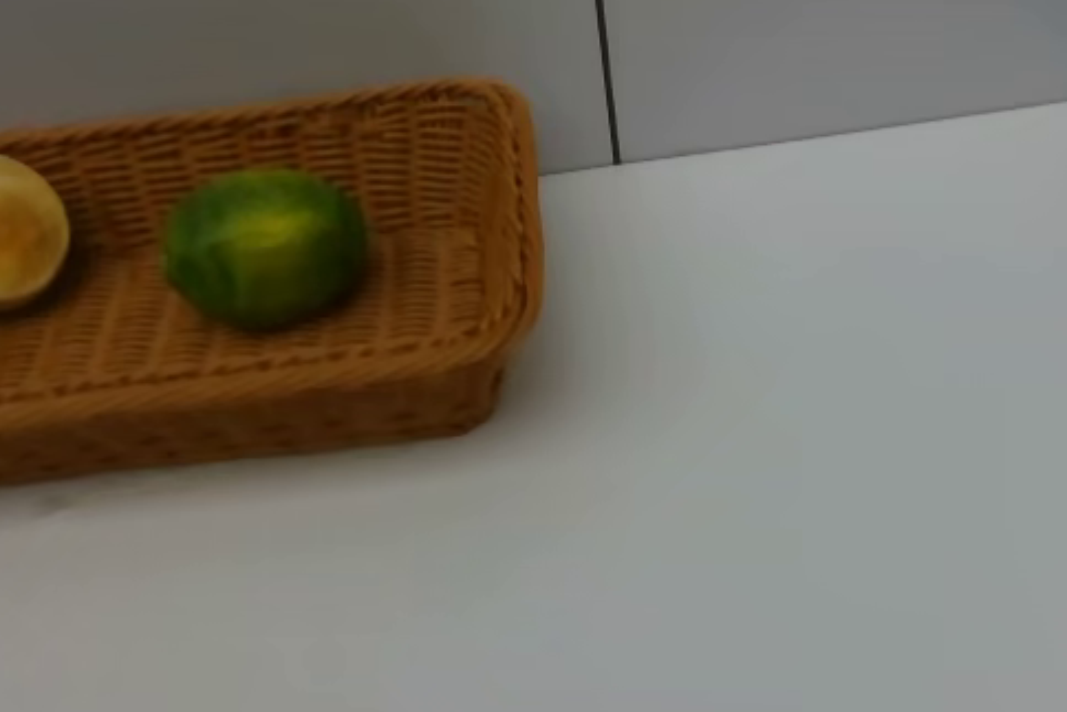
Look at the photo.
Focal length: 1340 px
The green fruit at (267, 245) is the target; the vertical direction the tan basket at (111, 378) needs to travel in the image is up.
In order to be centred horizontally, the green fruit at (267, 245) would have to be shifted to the right.
